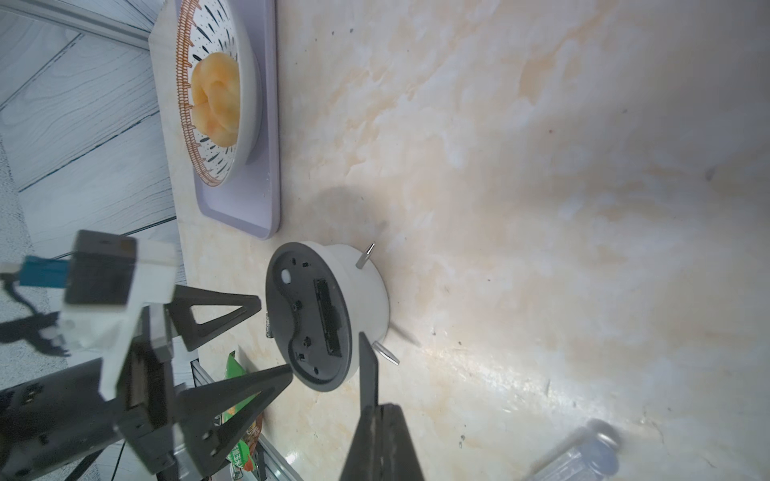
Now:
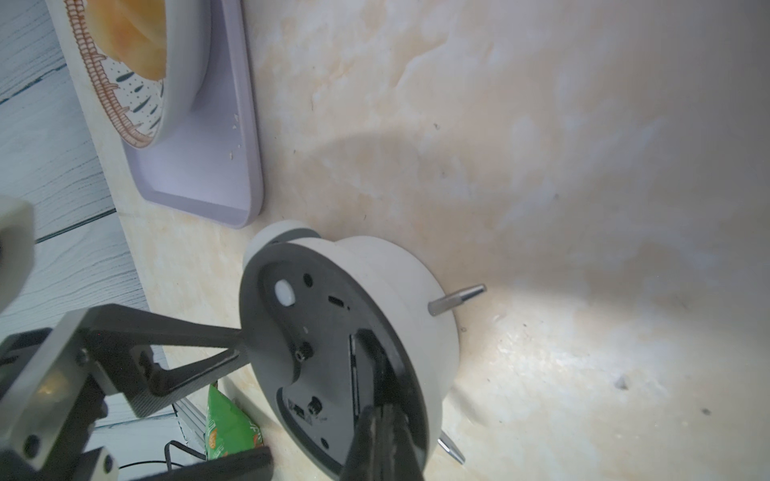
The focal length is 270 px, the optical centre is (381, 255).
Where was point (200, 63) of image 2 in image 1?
[252, 144]
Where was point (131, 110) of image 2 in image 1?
[206, 160]
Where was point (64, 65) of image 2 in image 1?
[156, 113]
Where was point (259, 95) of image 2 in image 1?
[282, 164]
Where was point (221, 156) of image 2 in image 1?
[257, 193]
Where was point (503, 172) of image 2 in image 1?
[387, 224]
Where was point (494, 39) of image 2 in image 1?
[382, 165]
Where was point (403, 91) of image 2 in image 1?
[349, 178]
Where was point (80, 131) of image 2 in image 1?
[160, 159]
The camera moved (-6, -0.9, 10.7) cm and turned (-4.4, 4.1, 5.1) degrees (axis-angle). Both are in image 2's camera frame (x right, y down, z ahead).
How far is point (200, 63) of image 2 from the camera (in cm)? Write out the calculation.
Match in image 1: (252, 144)
Lens distortion: small, but non-square pixels can throw off triangulation
Depth ≈ 17.2 cm
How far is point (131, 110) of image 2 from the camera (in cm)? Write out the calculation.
Match in image 1: (206, 160)
Lens distortion: small, but non-square pixels can throw off triangulation
Depth ≈ 22.7 cm
